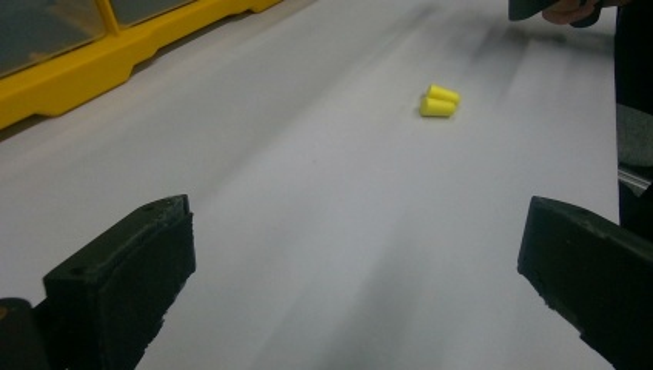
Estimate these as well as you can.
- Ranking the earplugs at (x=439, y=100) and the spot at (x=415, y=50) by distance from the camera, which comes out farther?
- The spot at (x=415, y=50) is the farther one.
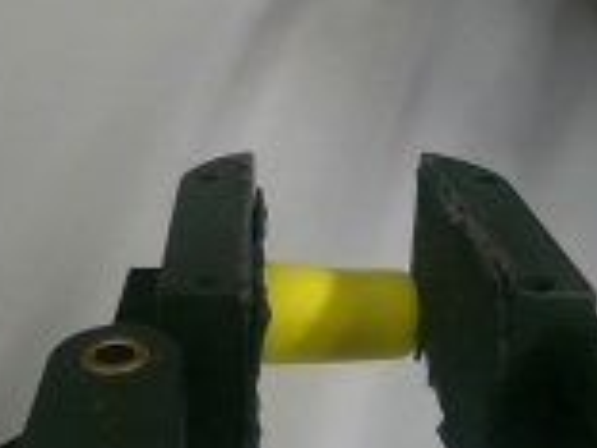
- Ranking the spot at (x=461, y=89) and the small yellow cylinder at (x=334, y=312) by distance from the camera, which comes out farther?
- The spot at (x=461, y=89) is the farther one.
